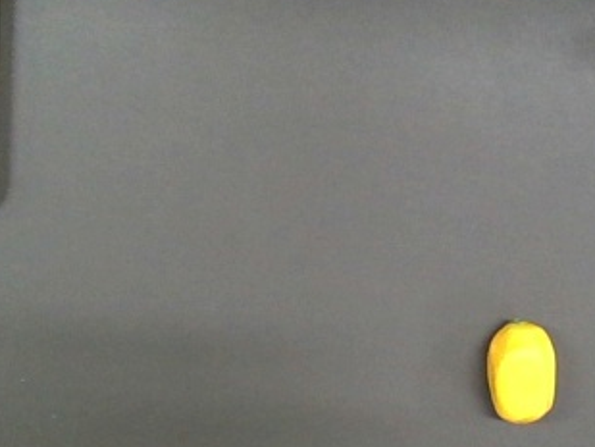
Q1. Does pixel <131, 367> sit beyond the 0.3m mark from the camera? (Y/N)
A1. Y

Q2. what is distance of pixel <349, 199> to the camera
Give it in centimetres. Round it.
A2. Pixel <349, 199> has a depth from the camera of 58cm.

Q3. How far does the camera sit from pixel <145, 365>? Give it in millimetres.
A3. Seen from the camera, pixel <145, 365> lies at a depth of 613mm.

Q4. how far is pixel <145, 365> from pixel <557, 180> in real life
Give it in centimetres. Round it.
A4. The vector from pixel <557, 180> to pixel <145, 365> has a length of 36cm.

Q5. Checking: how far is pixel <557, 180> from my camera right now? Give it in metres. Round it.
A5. The estimated depth of pixel <557, 180> from the camera is 0.56m.

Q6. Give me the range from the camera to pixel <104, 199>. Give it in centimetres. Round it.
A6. Looking through the camera, pixel <104, 199> is about 60cm away.

